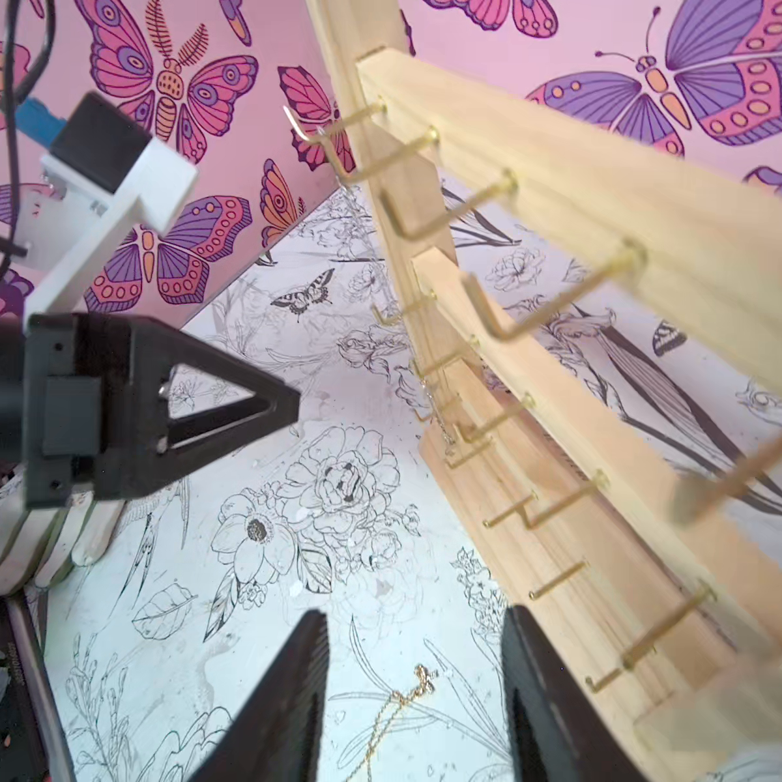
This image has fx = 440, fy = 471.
Prompt: Straight-line distance, gripper fingertips to the gold hook at (504,186) in millimeters? Number only.
Response: 100

